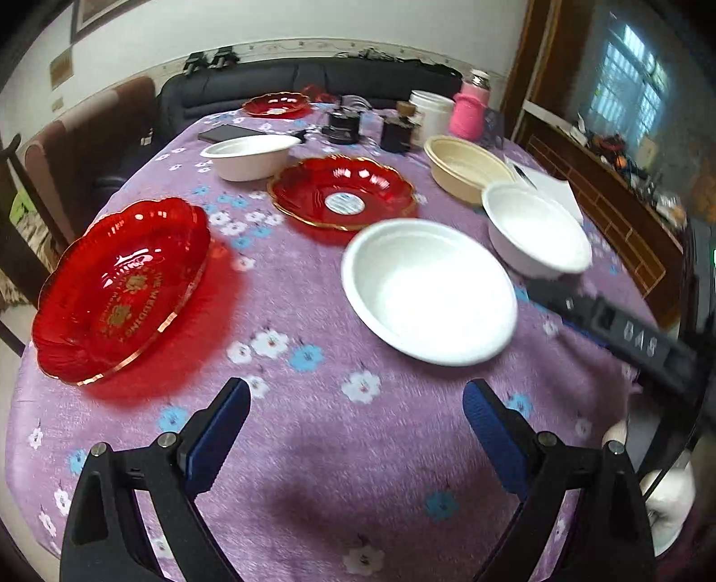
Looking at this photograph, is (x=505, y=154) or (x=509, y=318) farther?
(x=505, y=154)

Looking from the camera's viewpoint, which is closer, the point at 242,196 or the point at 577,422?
the point at 577,422

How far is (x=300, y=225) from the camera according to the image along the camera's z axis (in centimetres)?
27.9

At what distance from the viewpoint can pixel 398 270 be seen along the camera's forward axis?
23.5cm

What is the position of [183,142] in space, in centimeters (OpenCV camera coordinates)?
(-34.9, -30.3, 41.8)

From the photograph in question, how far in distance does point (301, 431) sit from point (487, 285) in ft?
0.58

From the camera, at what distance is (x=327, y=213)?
0.30 meters

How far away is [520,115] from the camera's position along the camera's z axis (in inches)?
47.06

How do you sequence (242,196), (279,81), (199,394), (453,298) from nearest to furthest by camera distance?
(199,394)
(453,298)
(242,196)
(279,81)

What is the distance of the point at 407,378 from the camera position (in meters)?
0.19

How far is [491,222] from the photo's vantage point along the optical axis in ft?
0.87

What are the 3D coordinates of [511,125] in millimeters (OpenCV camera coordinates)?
(959, -1045, 1315)

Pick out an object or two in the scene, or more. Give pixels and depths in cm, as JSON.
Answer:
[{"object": "table", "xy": [313, 449], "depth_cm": 14.7}]

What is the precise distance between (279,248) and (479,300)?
0.19m

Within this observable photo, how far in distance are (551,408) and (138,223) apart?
0.43 meters

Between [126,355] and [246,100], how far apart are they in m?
1.47

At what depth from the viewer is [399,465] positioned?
0.478 ft

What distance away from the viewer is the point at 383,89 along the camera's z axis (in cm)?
119.6
